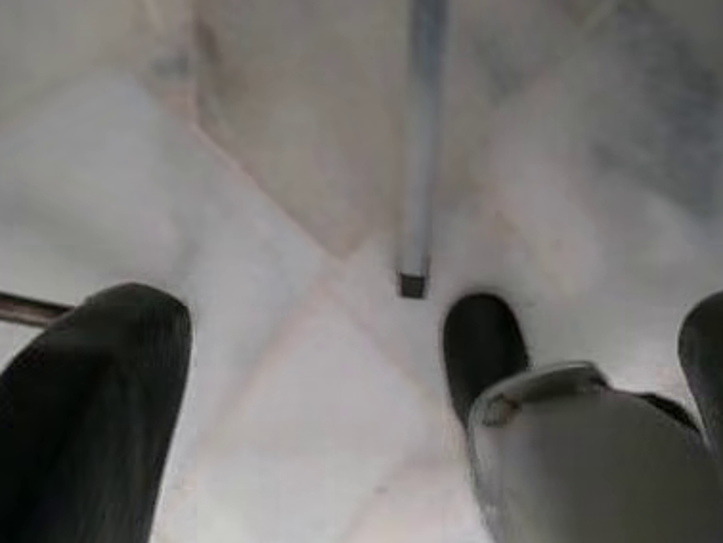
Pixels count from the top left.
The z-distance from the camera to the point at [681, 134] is 614 mm.
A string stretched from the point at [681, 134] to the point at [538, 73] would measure 126 mm.
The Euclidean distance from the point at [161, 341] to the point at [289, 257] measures 548 mm.
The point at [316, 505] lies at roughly 642 mm from the camera.
